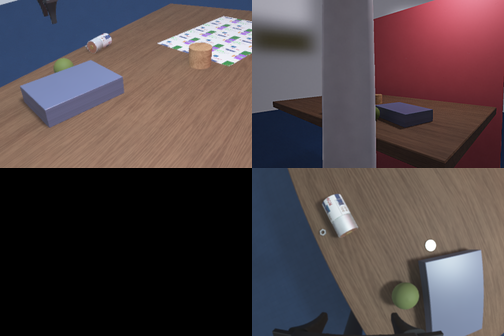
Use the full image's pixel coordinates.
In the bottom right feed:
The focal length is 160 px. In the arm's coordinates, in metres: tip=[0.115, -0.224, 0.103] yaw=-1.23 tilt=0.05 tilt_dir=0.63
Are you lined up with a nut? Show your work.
Nut: at (321, 232)
Spot straight below the gripper: (363, 289)
Offset right in the picture ~ -0.069 m
Offset up in the picture ~ 0.096 m
Picture right, in the arm's axes = (cos(yaw), sin(yaw)) = (cos(-1.23), sin(-1.23)) = (0.334, -0.942)
Picture up, in the arm's axes = (-sin(yaw), cos(yaw)) = (0.942, 0.334)
Move = offset right * picture right + offset up * picture up = -0.069 * (0.334, -0.942) + 0.096 * (0.942, 0.334) = (0.067, 0.097) m
Goal = tip + move = (0.115, -0.224) + (0.067, 0.097) = (0.182, -0.127) m
Distance to move = sqrt(0.067**2 + 0.097**2) = 0.118 m
Lined up (within 0.02 m)? 0.118 >= 0.02, so no
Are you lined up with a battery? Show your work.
Battery: at (339, 215)
Spot straight below the gripper: (363, 289)
Offset right in the picture ~ -0.032 m
Offset up in the picture ~ 0.115 m
Picture right, in the arm's axes = (cos(yaw), sin(yaw)) = (cos(-1.23), sin(-1.23)) = (0.334, -0.942)
Picture up, in the arm's axes = (-sin(yaw), cos(yaw)) = (0.942, 0.334)
Move = offset right * picture right + offset up * picture up = -0.032 * (0.334, -0.942) + 0.115 * (0.942, 0.334) = (0.098, 0.069) m
Goal = tip + move = (0.115, -0.224) + (0.098, 0.069) = (0.213, -0.155) m
Distance to move = sqrt(0.098**2 + 0.069**2) = 0.120 m
Lined up (within 0.02 m)? 0.120 >= 0.02, so no
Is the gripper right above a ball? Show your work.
Ball: at (405, 295)
Spot straight below the gripper: (363, 289)
Offset right in the picture ~ 0.062 m
Offset up in the picture ~ 0.000 m
Picture right, in the arm's axes = (cos(yaw), sin(yaw)) = (cos(-1.23), sin(-1.23)) = (0.334, -0.942)
Picture up, in the arm's axes = (-sin(yaw), cos(yaw)) = (0.942, 0.334)
Move = offset right * picture right + offset up * picture up = 0.062 * (0.334, -0.942) + 0.000 * (0.942, 0.334) = (0.021, -0.058) m
Goal = tip + move = (0.115, -0.224) + (0.021, -0.058) = (0.136, -0.282) m
Distance to move = sqrt(0.021**2 + (-0.058)**2) = 0.062 m
Lined up (within 0.02 m)? 0.062 >= 0.02, so no
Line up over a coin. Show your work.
Coin: at (430, 245)
Spot straight below the gripper: (363, 289)
Offset right in the picture ~ 0.113 m
Offset up in the picture ~ 0.073 m
Picture right, in the arm's axes = (cos(yaw), sin(yaw)) = (cos(-1.23), sin(-1.23)) = (0.334, -0.942)
Picture up, in the arm's axes = (-sin(yaw), cos(yaw)) = (0.942, 0.334)
Move = offset right * picture right + offset up * picture up = 0.113 * (0.334, -0.942) + 0.073 * (0.942, 0.334) = (0.107, -0.082) m
Goal = tip + move = (0.115, -0.224) + (0.107, -0.082) = (0.222, -0.306) m
Distance to move = sqrt(0.107**2 + (-0.082)**2) = 0.135 m
Lined up before moving (within 0.02 m)? 0.135 >= 0.02, so no
